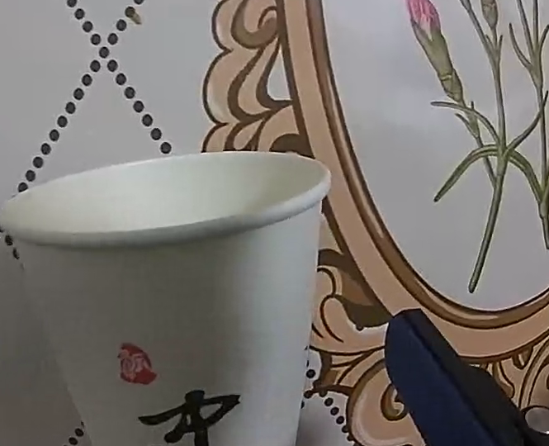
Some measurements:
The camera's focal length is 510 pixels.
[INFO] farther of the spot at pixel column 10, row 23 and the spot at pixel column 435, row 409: The spot at pixel column 10, row 23
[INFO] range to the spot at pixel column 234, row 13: 0.140m
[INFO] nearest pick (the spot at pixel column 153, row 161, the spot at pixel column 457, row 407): The spot at pixel column 457, row 407
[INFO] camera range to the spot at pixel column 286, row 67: 0.146m
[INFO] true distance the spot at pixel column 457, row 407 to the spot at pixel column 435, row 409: 0.009m
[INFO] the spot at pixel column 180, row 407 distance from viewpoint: 0.093m
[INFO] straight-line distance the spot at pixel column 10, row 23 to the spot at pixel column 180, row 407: 0.120m
